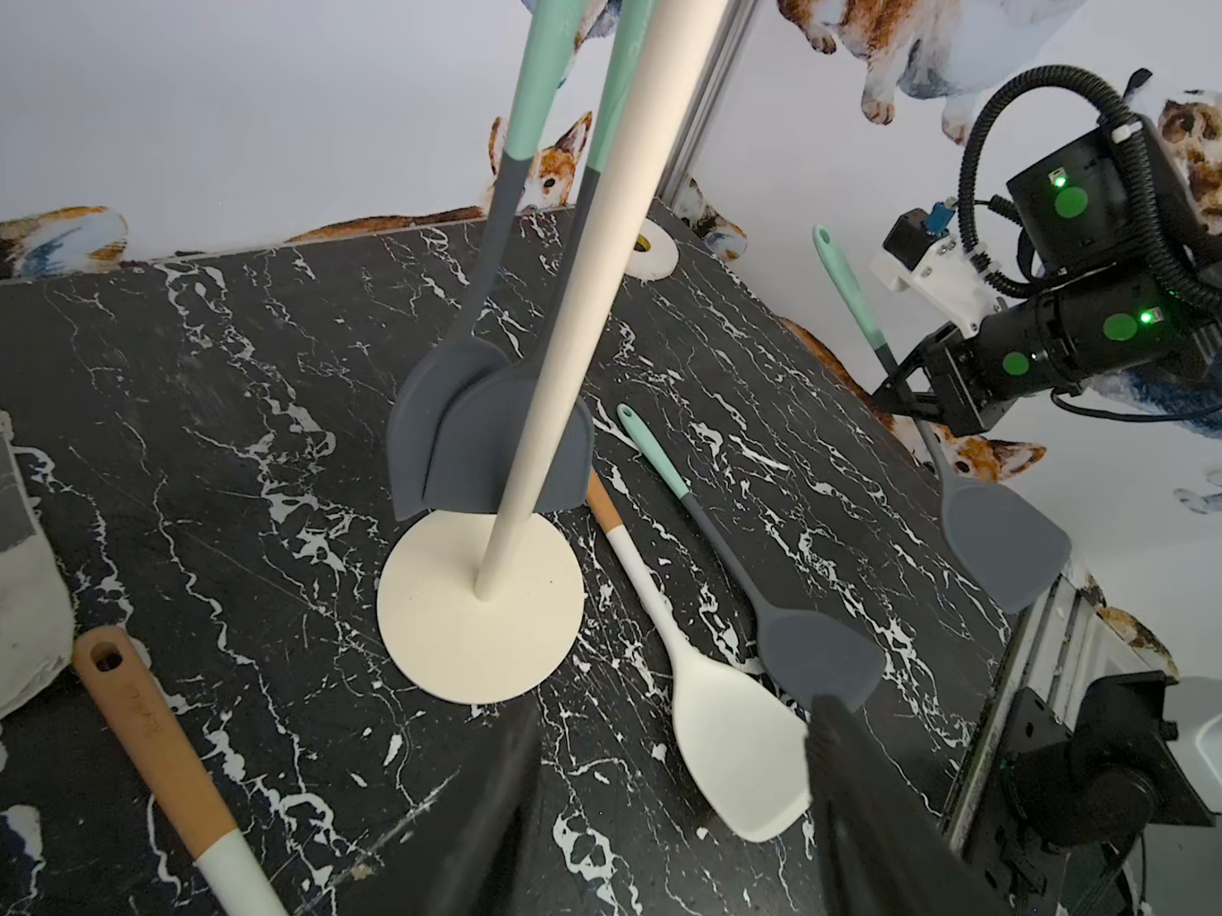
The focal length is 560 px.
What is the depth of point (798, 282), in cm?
80.1
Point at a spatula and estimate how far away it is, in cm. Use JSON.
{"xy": [819, 657], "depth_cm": 45.1}
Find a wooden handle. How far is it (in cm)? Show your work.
Pixel: (118, 681)
Opposite edges: (88, 631), (215, 842)
Size in the image = sqrt((215 - 88)**2 + (842 - 631)**2) = 246 px
True size ~ 12.0 cm
Depth = focal length * true size / size in the image = 560 * 12.0 / 246 = 27.3 cm
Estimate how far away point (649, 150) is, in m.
0.175
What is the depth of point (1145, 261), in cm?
29.1
